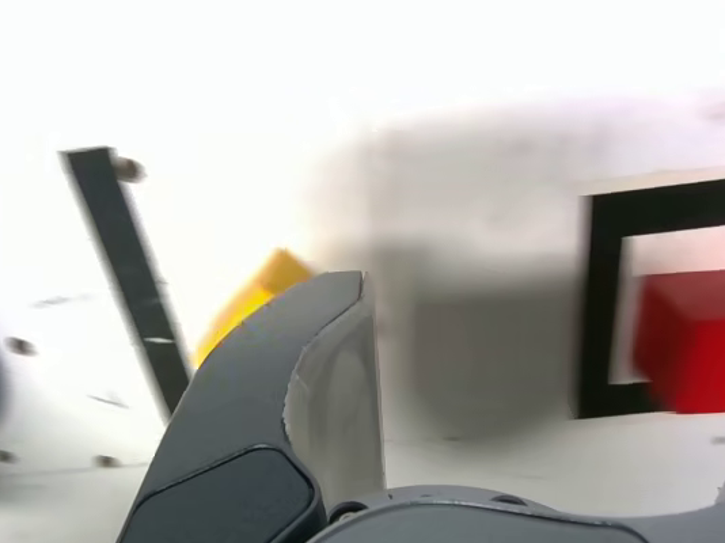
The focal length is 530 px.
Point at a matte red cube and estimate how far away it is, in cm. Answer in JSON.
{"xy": [717, 331], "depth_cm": 17.9}
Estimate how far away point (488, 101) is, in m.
0.18
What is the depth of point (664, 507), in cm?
27.5
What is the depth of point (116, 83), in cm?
18.2
